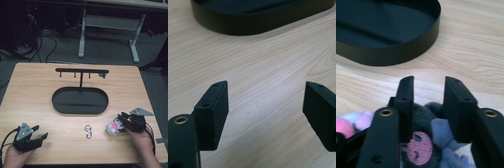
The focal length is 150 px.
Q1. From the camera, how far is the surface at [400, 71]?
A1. 0.181m

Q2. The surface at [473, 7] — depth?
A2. 0.263m

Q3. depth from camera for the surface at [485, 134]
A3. 0.061m

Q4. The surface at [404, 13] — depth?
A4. 0.254m

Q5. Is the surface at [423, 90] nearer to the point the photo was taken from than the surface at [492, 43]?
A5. Yes

